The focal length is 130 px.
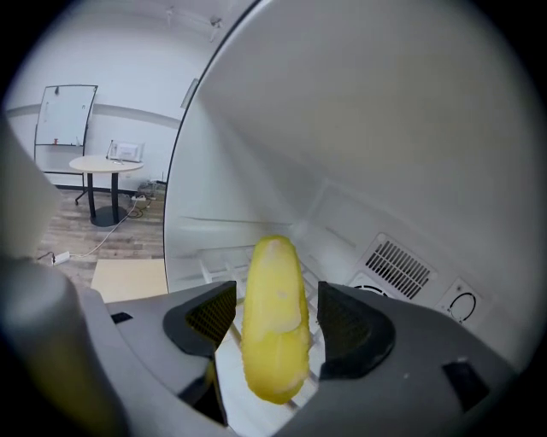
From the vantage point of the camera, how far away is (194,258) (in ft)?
0.434

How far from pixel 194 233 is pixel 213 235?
0.021m

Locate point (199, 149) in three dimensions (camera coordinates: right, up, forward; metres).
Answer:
(-0.059, 0.054, 0.086)

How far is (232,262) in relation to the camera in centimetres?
14.7

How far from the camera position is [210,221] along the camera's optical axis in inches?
4.87

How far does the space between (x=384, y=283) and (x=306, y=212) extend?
0.494ft

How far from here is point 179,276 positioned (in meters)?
0.132

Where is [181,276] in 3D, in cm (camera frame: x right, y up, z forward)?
(-11.7, -7.3, 13.4)

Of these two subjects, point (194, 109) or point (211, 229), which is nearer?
point (194, 109)

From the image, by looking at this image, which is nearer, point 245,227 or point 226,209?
point 226,209

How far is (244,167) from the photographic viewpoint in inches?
4.46

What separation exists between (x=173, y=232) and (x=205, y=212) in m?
0.038

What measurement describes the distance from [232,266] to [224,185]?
91 mm

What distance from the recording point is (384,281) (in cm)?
12.8

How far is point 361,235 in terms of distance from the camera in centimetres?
15.4

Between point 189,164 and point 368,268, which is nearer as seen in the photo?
point 189,164

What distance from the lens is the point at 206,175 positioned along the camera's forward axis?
0.099m

